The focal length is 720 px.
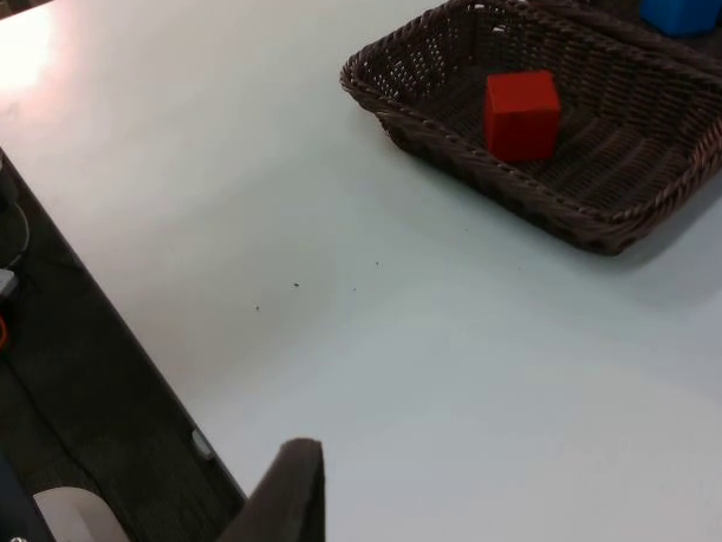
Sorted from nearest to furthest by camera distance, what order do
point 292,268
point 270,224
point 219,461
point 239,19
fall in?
point 219,461 < point 292,268 < point 270,224 < point 239,19

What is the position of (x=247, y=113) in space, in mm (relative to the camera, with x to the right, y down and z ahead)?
(-107, -149, 686)

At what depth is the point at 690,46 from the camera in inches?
26.43

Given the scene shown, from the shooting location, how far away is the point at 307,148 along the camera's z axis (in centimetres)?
64.2

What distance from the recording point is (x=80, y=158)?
25.88 inches

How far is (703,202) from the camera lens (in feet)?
1.828

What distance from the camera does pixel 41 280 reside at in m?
1.800

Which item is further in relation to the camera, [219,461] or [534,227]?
[534,227]

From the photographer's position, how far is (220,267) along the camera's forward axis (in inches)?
21.64

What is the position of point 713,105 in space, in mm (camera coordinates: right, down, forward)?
(264, -124, 552)

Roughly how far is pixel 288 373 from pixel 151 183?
24.5 cm

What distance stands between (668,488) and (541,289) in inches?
6.21

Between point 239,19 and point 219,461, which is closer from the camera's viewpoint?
point 219,461

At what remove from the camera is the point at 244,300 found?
524 millimetres

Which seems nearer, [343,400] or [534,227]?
[343,400]

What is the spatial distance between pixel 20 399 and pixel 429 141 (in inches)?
52.54

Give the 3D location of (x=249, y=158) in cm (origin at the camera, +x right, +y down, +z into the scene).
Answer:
(-9.8, -9.9, 63.9)

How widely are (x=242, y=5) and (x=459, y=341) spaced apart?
53.1 centimetres

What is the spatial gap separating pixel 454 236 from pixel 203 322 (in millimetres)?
199

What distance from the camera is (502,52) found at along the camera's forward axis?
2.215 feet

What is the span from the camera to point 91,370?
1595mm

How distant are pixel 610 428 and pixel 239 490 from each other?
0.735ft

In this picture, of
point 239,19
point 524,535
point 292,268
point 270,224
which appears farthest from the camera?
point 239,19
